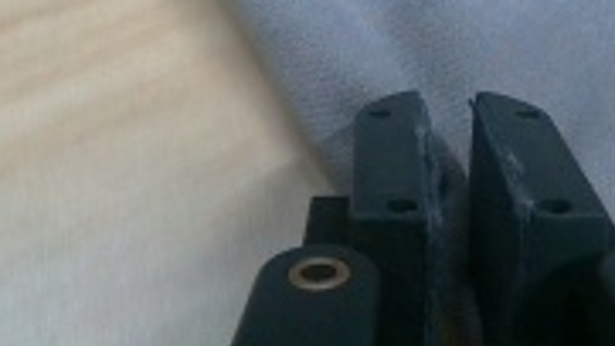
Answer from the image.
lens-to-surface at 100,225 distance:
11.7 cm
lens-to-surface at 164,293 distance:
11.1 cm
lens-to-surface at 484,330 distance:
8.6 cm
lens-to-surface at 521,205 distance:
7.6 cm
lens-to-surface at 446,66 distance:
11.1 cm
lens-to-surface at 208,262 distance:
11.3 cm
